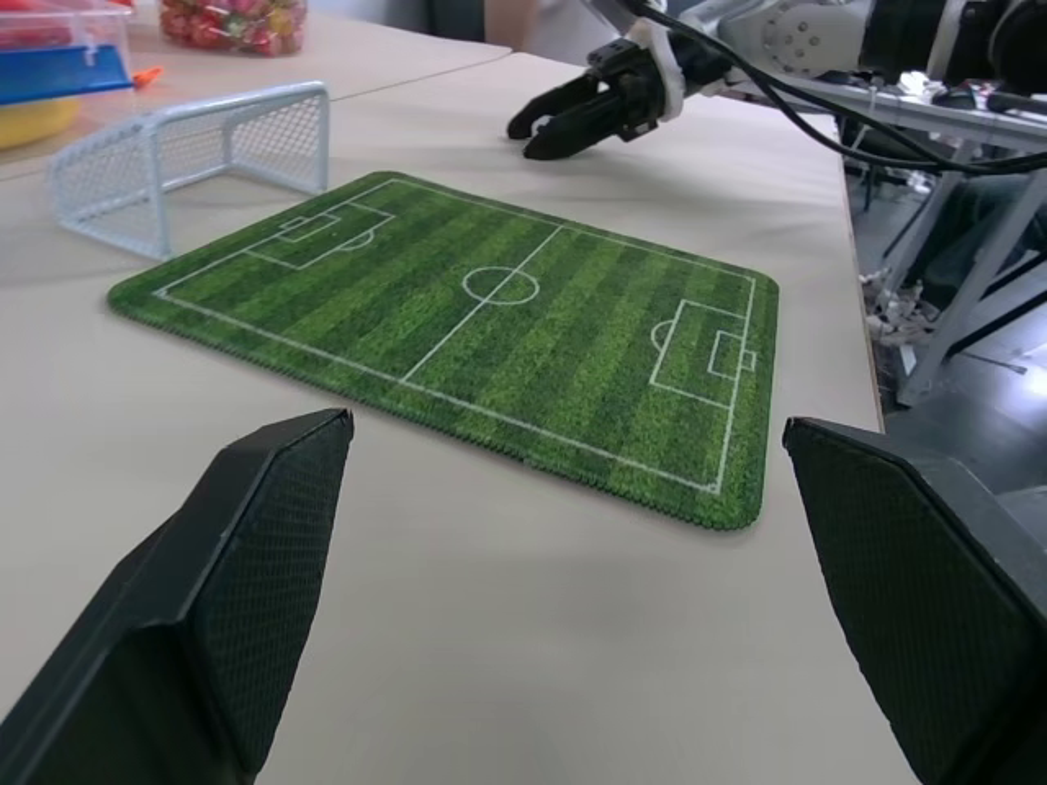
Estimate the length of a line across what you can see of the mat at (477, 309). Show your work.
Physical size ≈ 23.0 cm
Opposite edges: (247, 227), (769, 414)
Size in pixels = √((769 - 247)² + (414 - 227)²) = 554 px
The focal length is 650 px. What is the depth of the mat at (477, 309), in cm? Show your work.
Distance from the camera = focal length × physical size / size in pixels = 650 × 23.0 / 554 = 27.0 cm
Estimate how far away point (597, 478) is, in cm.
19.0
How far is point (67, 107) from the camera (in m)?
0.336
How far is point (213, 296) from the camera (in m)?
0.233
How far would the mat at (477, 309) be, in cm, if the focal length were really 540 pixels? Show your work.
Distance from the camera = focal length × physical size / size in pixels = 540 × 23.0 / 554 = 22.4 cm
